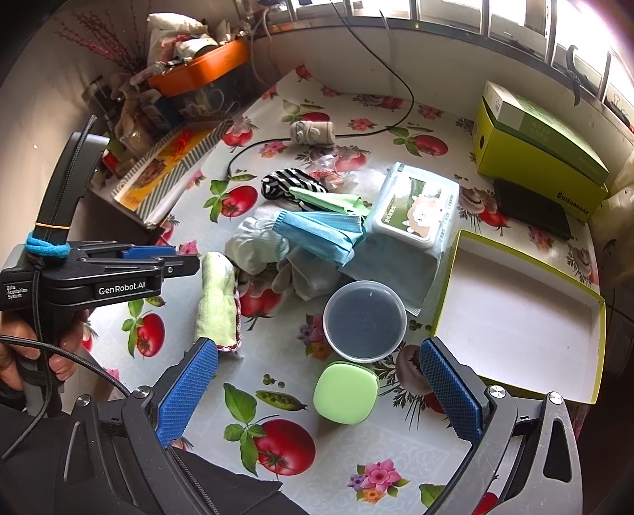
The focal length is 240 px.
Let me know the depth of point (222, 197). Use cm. Around 38.3 centimeters.
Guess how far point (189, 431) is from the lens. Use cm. About 22.0 centimeters.
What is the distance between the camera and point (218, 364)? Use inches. 10.1 inches, roughly.
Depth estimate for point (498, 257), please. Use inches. Somewhere near 9.4 inches.
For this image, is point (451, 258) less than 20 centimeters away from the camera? No.
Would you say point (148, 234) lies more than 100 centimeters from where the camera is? No.
